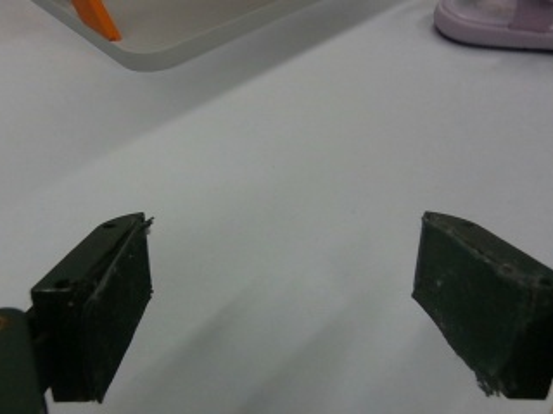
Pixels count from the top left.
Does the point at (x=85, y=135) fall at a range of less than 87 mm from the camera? no
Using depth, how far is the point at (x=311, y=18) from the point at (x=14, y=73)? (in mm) Looks like 204 mm.
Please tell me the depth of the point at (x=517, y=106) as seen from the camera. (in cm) It's 21.6 cm away.
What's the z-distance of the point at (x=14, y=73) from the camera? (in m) 0.221 m or so.
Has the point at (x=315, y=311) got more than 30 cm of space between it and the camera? no
